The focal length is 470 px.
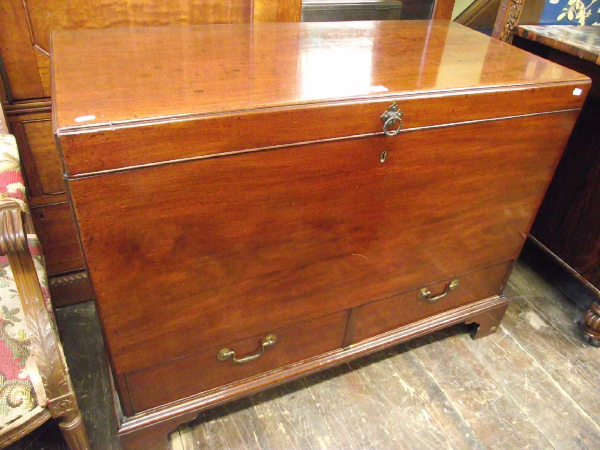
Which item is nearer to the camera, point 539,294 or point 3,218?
point 3,218

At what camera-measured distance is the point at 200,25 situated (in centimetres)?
110

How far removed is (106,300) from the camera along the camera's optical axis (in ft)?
2.55

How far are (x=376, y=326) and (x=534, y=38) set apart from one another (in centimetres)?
87

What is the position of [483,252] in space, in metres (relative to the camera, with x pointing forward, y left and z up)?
(1.14, -0.44, -0.07)

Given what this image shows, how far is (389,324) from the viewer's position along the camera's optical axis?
118 centimetres

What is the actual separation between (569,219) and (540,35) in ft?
1.71

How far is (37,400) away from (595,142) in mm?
1393

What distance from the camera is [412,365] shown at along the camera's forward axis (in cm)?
128

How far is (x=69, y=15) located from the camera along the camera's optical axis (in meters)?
1.03

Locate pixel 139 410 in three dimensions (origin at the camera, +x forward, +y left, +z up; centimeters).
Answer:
(96, 33, -38)

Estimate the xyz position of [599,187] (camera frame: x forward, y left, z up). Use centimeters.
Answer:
(127, -80, 10)

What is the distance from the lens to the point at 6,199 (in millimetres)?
741

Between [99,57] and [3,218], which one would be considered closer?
[3,218]

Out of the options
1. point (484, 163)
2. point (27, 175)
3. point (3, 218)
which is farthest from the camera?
point (27, 175)

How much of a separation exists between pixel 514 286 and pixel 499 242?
502 mm

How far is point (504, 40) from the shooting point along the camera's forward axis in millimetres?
1348

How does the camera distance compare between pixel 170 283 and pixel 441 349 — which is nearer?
pixel 170 283

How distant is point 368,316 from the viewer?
1.12 meters

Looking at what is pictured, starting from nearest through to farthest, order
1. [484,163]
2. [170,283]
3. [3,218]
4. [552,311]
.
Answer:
[3,218] < [170,283] < [484,163] < [552,311]

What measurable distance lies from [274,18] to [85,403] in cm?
105

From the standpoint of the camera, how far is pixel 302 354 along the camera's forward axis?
3.58 feet

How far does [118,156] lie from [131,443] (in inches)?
25.3
